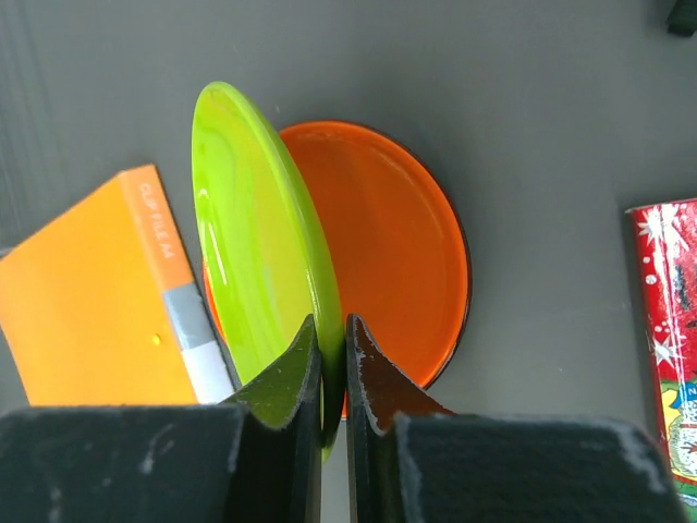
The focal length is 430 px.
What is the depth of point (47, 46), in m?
0.322
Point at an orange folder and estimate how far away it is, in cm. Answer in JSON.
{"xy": [105, 324], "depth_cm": 31.5}
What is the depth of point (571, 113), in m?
0.182
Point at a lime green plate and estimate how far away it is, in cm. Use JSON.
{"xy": [267, 260], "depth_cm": 19.4}
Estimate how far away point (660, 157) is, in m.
0.171
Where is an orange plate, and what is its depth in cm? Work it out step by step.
Location: (393, 233)
Endpoints: (350, 125), (439, 373)
Span in pixels = sqrt((439 - 350)**2 + (373 - 125)**2) = 263 px
Physical span ~ 12.2 cm
Distance from the camera = focal length * physical span / span in pixels = 430 * 12.2 / 263 = 19.9 cm
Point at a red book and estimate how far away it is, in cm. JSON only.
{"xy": [664, 226], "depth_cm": 15.8}
